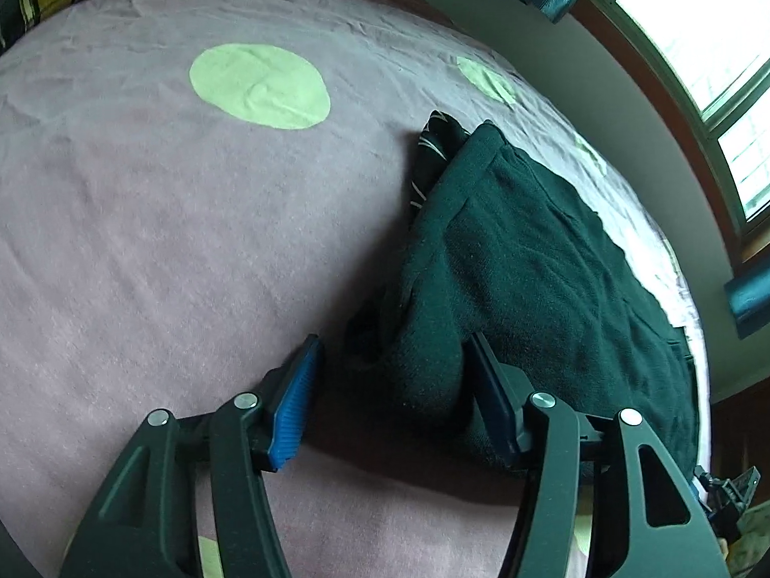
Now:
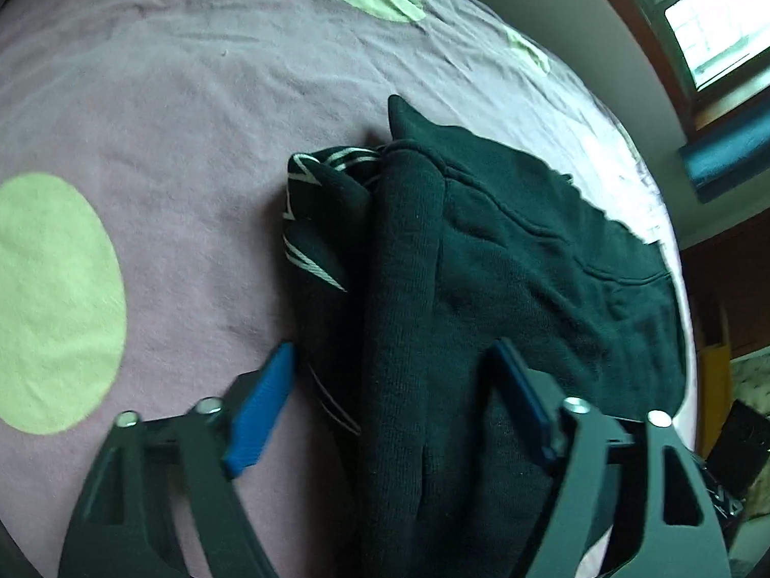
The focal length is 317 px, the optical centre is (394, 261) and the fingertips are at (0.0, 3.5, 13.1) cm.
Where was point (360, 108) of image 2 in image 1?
[466, 125]
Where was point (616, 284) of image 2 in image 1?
[632, 311]
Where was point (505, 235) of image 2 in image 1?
[531, 194]
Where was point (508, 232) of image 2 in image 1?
[534, 194]
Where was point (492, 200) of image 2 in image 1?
[530, 169]
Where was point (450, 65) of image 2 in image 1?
[525, 135]
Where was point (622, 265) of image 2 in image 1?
[641, 306]
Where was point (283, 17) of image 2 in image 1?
[430, 72]
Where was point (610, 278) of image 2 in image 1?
[627, 302]
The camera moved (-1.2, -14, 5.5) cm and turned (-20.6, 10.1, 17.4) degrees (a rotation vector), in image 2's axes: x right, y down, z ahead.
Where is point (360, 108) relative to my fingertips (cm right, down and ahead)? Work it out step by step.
Same point in image 1: (466, 125)
Lens distortion: too large to triangulate
Depth by eye ≈ 16.3 cm
Right of the camera ≈ -1.9 cm
Down from the camera ≈ -8.7 cm
Offset = (right, down, depth) - fingertips = (-1.9, -8.7, 16.3) - (0.0, 3.5, 13.1) = (-1.9, -12.2, 3.2) cm
Between the fingers? no
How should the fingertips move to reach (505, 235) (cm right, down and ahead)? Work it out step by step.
Same point in image 1: (531, 194)
Lens distortion: too large to triangulate
Depth by eye ≈ 13.6 cm
Right of the camera ≈ 5.0 cm
Down from the camera ≈ -1.2 cm
Offset = (right, down, depth) - fingertips = (5.0, -1.2, 13.6) - (0.0, 3.5, 13.1) = (5.0, -4.7, 0.5) cm
Between the fingers? no
